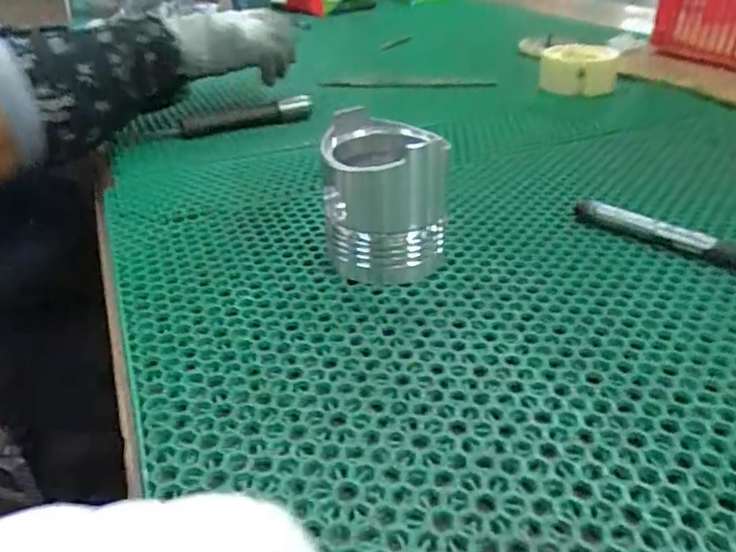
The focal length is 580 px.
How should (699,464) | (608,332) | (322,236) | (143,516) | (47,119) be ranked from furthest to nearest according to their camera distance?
(47,119)
(322,236)
(608,332)
(699,464)
(143,516)

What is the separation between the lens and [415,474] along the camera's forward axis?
26.5 centimetres

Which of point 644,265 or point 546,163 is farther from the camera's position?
point 546,163

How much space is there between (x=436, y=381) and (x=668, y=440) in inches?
4.49

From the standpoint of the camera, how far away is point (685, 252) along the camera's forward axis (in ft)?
1.343

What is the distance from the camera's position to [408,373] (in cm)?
32.0

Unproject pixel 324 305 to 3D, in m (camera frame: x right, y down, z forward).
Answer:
(-0.028, 0.019, 0.375)

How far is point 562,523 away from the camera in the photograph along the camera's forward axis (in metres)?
0.242

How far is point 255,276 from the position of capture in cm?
40.6

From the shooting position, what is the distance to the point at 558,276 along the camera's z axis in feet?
1.301

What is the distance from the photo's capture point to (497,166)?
55.0 cm

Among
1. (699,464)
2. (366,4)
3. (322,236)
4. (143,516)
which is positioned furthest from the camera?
(366,4)

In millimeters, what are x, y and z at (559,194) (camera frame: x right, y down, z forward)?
(166, -71, 504)

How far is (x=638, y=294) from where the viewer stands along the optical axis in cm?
37.6

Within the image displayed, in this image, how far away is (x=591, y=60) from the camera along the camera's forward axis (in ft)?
2.422

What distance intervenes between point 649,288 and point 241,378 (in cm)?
26.6

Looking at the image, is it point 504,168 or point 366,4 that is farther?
point 366,4

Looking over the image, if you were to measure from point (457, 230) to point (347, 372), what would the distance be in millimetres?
177

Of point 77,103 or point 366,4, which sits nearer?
point 77,103

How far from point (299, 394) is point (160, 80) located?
1.480ft

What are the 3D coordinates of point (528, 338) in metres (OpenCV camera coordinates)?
(0.094, 0.037, 0.342)

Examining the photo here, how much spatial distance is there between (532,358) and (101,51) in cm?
45.2

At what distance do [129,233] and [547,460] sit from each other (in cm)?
35.7
